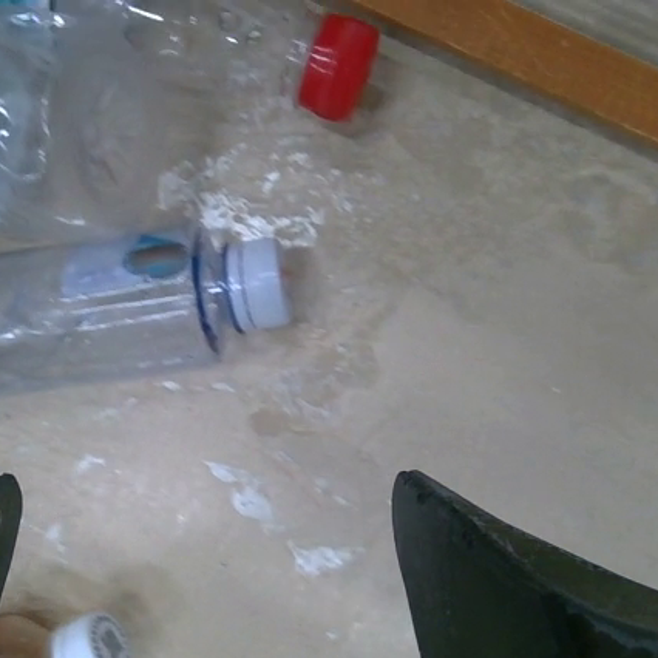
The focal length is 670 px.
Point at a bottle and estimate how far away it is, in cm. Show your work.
Pixel: (23, 320)
Opposite edges: (40, 247), (60, 383)
Apparent span = sqrt((60 - 40)^2 + (383 - 247)^2) = 137 px
Physical span ≈ 5.4 cm
Distance = focal length * physical span / apparent span = 670 * 5.4 / 137 = 26.4 cm
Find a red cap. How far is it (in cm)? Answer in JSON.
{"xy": [343, 53], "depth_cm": 21.2}
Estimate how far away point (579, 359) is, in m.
0.25
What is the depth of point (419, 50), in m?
0.25
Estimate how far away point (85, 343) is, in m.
0.25
